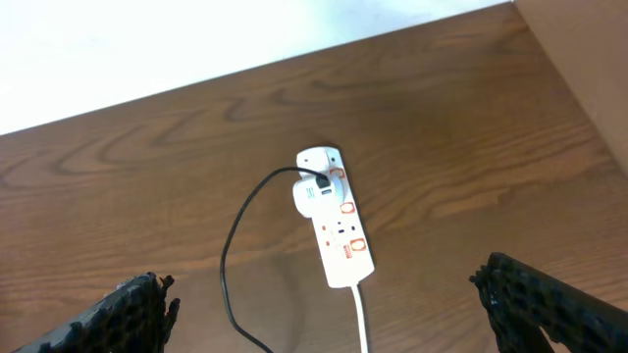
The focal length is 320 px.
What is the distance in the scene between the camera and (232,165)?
53.7cm

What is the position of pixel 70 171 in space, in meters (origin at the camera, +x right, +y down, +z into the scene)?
(-0.437, -0.007, 0.572)

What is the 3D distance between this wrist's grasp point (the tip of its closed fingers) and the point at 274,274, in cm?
38.8

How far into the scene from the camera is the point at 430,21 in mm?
598

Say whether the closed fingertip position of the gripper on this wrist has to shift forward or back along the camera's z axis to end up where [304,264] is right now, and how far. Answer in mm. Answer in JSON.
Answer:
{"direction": "forward", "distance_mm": 368}

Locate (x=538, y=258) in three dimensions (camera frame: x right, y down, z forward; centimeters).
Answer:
(30.9, 11.3, 42.9)

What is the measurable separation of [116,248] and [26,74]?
0.320m

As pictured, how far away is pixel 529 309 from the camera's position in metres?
0.071

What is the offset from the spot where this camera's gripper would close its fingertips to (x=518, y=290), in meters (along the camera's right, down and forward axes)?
(0.050, -0.007, -0.020)

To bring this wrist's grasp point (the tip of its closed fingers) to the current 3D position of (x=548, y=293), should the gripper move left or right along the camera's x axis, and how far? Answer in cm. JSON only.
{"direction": "right", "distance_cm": 5.1}

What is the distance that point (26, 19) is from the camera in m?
0.434

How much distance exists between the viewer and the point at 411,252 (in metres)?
0.451

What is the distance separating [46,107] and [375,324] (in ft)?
2.233

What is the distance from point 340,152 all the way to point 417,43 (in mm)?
261

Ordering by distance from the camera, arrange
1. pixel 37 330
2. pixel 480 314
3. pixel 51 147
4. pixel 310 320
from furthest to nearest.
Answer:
pixel 51 147
pixel 37 330
pixel 310 320
pixel 480 314

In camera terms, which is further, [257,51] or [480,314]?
[257,51]

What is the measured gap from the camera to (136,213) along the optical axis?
0.525 m

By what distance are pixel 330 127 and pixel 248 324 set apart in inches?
12.87

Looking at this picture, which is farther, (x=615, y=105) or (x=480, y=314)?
(x=615, y=105)

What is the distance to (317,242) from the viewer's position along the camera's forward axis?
0.472 meters

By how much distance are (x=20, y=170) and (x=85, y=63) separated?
254 millimetres

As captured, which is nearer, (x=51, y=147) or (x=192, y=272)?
(x=192, y=272)

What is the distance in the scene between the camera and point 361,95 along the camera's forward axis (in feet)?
1.826

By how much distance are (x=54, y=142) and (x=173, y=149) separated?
0.247 meters

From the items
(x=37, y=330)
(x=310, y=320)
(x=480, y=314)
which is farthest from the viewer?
(x=37, y=330)

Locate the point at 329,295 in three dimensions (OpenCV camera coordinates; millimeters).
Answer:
(25, 168, 443)

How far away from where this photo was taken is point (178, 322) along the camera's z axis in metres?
0.455
